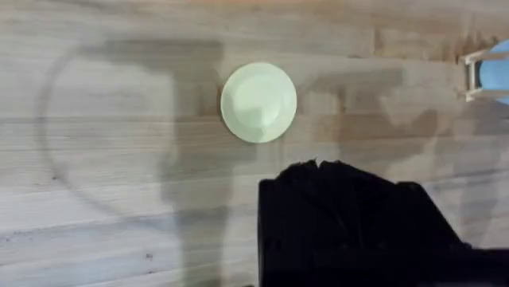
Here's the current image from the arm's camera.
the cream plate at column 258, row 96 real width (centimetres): 11.3
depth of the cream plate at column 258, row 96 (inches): 16.4
